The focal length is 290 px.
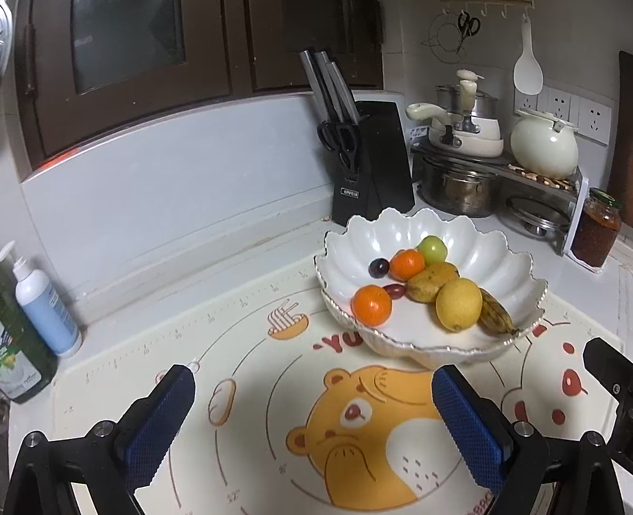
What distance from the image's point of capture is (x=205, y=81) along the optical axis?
1.355 ft

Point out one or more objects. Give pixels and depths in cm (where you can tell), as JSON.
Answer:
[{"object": "cream kettle", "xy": [543, 144], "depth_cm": 40.8}, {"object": "brownish fruit", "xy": [431, 282], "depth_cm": 33.3}, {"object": "white scalloped bowl", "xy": [474, 251], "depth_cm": 39.6}, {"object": "green fruit", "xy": [432, 249], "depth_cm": 38.3}, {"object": "sauce jar", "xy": [596, 234]}, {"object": "small spotted banana", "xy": [497, 314], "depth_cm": 27.1}]

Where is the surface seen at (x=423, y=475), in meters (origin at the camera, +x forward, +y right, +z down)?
(0.181, 0.090, 0.176)

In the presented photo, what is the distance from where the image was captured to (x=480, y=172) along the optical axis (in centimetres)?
51.9

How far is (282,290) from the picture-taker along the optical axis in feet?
1.323

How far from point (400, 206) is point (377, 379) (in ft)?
1.257

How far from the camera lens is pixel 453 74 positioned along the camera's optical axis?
560 millimetres

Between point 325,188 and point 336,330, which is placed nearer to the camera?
point 336,330

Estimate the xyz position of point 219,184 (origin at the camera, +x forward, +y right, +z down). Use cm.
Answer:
(44.6, -15.4, -12.0)

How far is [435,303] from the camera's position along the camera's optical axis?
0.344 meters

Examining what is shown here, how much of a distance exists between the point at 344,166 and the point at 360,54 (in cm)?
33.8

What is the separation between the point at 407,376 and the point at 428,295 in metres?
0.105

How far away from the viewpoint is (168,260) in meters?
0.422

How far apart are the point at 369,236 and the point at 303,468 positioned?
319mm

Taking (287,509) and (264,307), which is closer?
(287,509)

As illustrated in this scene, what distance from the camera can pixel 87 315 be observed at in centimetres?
35.2

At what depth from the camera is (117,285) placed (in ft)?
1.236
